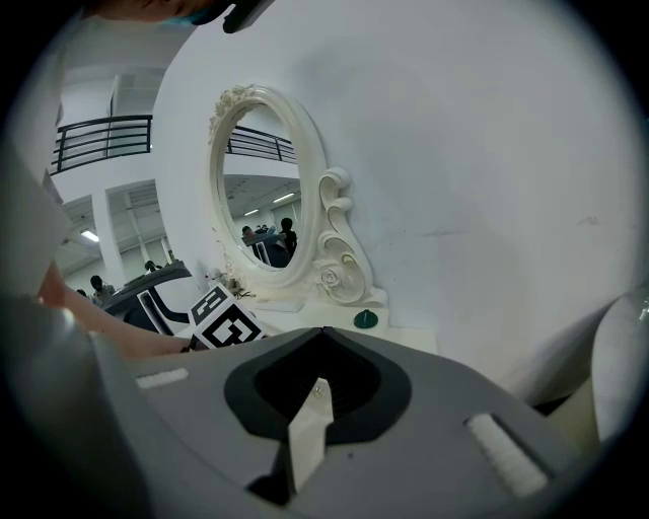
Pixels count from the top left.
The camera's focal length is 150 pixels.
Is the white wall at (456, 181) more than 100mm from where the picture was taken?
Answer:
Yes
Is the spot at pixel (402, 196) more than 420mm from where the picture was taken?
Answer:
No
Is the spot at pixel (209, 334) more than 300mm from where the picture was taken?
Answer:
No
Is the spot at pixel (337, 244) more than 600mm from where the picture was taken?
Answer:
No
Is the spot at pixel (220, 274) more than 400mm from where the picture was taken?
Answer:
Yes
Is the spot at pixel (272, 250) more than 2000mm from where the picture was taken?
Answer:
No
